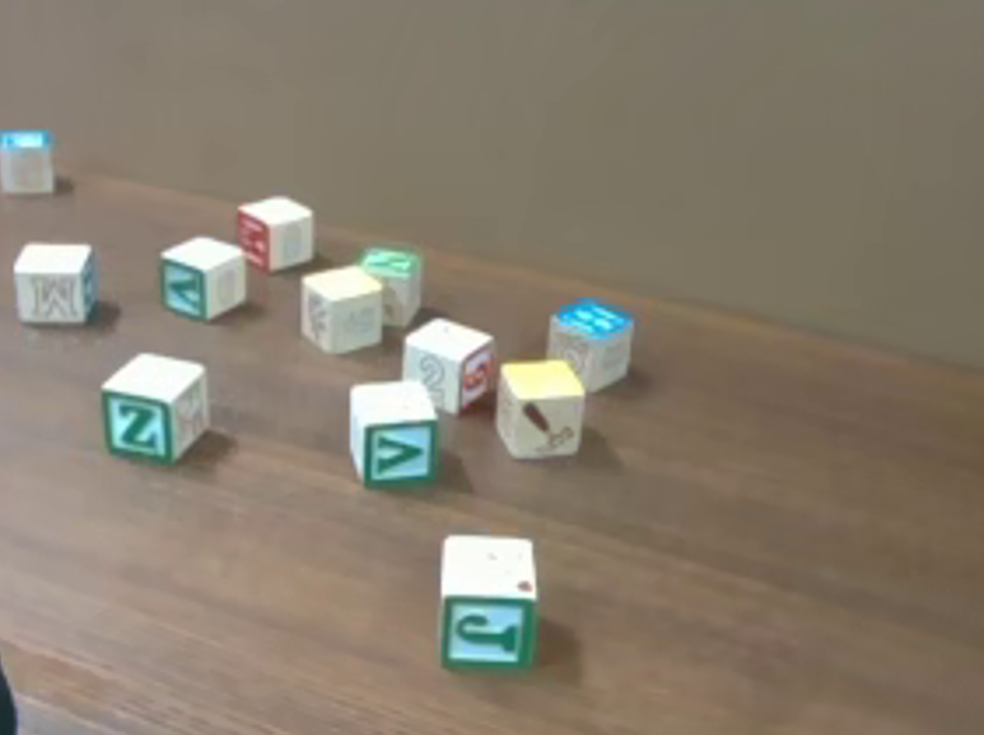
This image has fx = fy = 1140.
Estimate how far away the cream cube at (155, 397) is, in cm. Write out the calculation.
Actual span ≈ 4.2 cm
Edge pixels: (155, 355), (155, 460)
Span in pixels = 460 − 355 = 105 px
Distance from the camera = focal length × actual span ÷ span in pixels = 1140 × 4.2 ÷ 105 = 45.6 cm
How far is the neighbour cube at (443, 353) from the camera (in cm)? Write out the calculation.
Actual span ≈ 4.1 cm
Edge pixels: (420, 330), (484, 394)
Span in pixels = √((484 − 420)² + (394 − 330)²) = 91 px
Distance from the camera = focal length × actual span ÷ span in pixels = 1140 × 4.1 ÷ 91 = 51.4 cm
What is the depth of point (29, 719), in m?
0.327
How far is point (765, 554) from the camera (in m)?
0.435
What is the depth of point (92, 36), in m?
0.704
